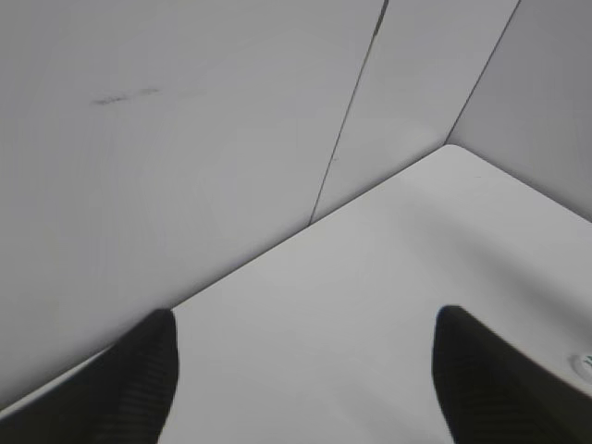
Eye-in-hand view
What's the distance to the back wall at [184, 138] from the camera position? 33.4 cm
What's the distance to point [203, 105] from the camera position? 32.8 cm
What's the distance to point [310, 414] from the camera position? 39.7 cm
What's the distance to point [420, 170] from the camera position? 75.2 cm
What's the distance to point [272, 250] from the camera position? 53.8 cm
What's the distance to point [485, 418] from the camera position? 9.2 cm
